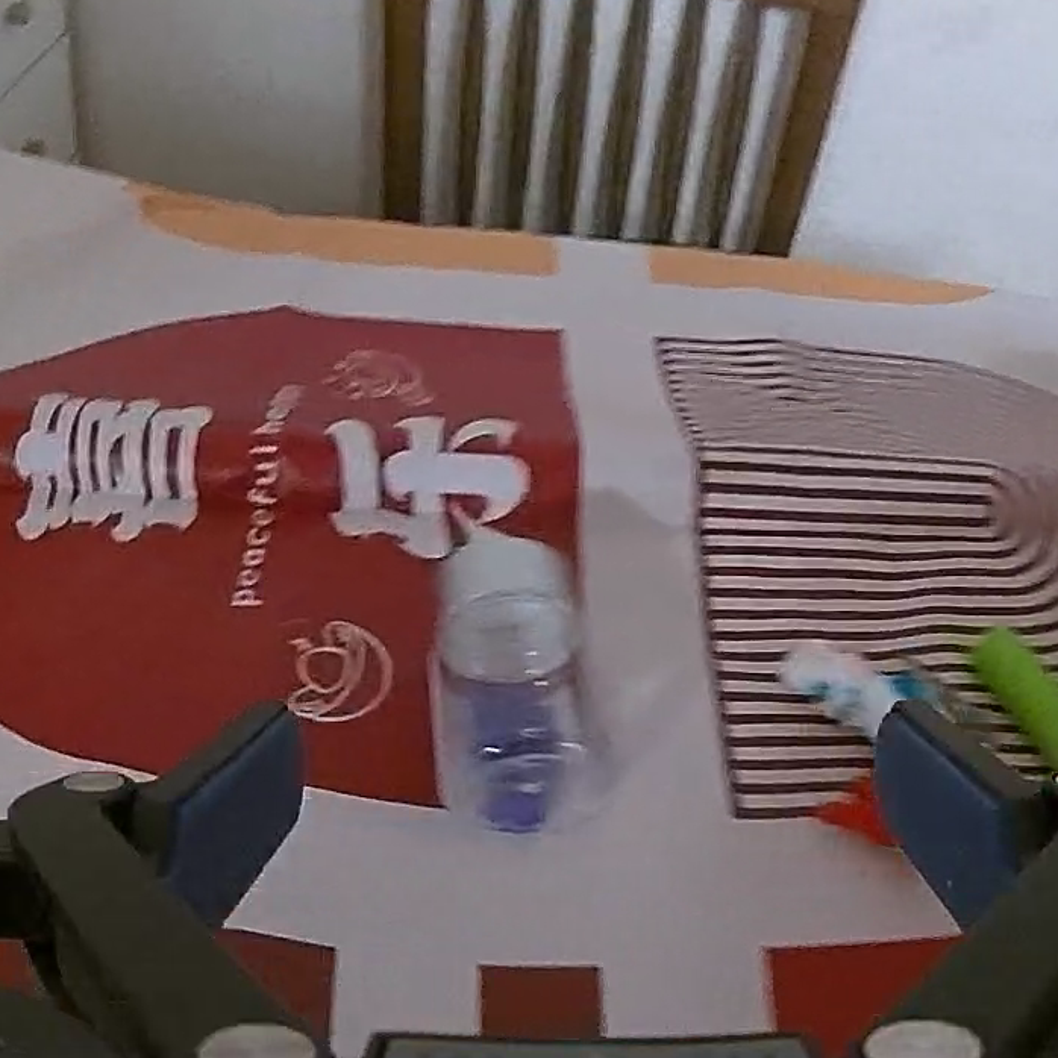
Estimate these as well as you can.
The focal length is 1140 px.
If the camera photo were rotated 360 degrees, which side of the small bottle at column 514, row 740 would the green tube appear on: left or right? Right
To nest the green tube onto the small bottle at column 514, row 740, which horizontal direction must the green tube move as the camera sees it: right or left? Left
